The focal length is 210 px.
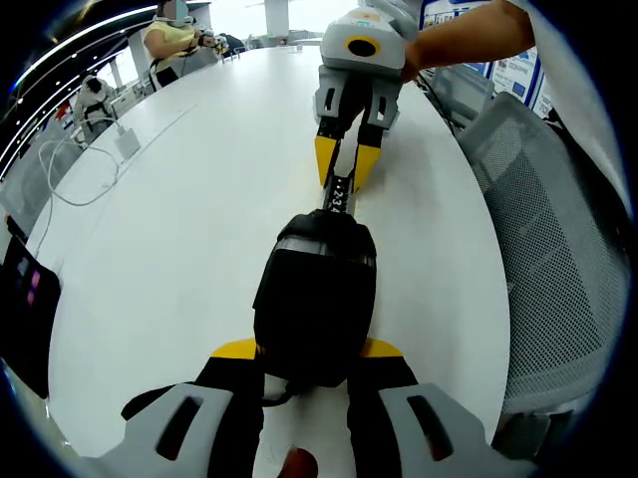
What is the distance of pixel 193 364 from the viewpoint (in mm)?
124

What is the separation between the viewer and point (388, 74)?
0.476 feet

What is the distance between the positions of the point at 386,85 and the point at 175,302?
28.6 centimetres

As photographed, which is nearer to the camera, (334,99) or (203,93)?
(334,99)

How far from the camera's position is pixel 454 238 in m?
0.19

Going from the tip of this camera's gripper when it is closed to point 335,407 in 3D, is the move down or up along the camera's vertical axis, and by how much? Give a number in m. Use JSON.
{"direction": "down", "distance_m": 0.054}

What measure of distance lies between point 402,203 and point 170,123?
49.9 cm

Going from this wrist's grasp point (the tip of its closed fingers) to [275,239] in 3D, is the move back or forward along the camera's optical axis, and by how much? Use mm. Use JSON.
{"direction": "forward", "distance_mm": 69}

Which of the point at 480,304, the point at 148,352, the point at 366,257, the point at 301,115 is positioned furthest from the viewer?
the point at 301,115

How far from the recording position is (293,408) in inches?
4.30

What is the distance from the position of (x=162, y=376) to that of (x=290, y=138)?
31.4 centimetres

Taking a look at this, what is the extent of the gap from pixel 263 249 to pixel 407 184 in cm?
17.6

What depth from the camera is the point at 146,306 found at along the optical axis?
0.14 meters

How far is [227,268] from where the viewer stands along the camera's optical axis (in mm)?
170

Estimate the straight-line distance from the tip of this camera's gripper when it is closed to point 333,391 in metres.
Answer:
0.04

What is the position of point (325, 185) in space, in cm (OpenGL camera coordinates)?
(1.2, 5.7, -20.9)

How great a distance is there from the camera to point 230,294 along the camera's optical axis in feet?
0.52

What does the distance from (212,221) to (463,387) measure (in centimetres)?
28.3

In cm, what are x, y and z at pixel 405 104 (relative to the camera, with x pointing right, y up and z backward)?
(21.1, 31.8, -37.7)

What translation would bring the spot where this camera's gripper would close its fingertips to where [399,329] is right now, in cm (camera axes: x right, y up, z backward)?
(6.3, -0.9, -2.9)

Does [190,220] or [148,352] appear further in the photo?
[190,220]

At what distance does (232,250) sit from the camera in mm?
178

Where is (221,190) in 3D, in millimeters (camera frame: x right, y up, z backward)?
(-104, 58, -217)

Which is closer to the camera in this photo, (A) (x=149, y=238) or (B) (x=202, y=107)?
(A) (x=149, y=238)

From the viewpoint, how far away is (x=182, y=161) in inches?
9.95

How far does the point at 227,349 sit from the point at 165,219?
0.608ft

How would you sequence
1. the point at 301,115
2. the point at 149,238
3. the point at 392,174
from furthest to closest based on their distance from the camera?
1. the point at 301,115
2. the point at 392,174
3. the point at 149,238
